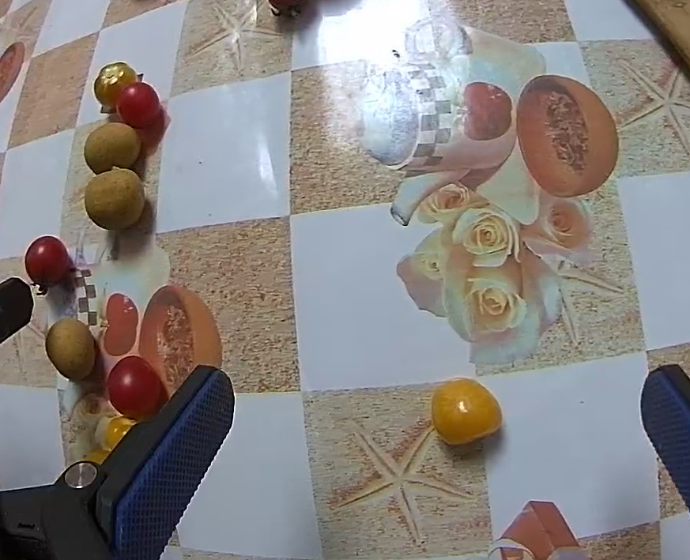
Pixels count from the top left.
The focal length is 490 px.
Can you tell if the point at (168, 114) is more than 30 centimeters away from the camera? No.
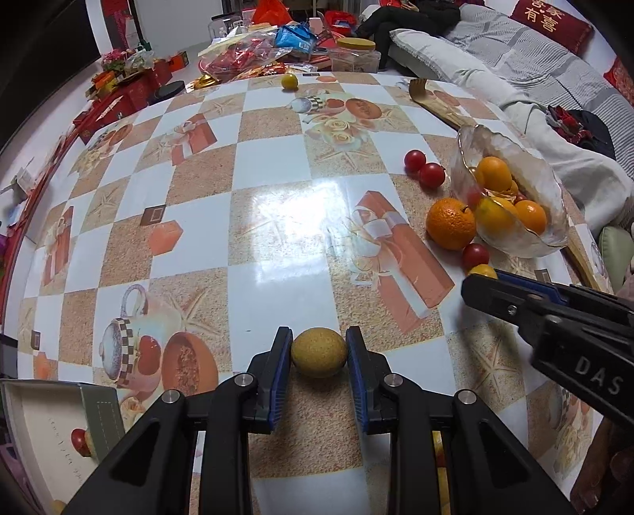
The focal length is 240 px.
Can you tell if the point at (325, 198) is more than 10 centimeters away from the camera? Yes.
